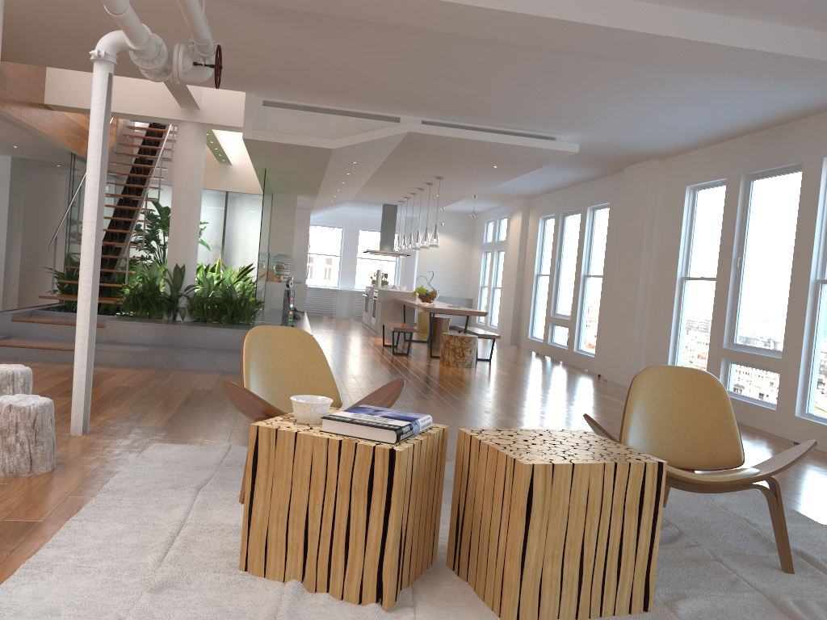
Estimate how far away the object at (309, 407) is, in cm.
253.8
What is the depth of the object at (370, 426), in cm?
249.6
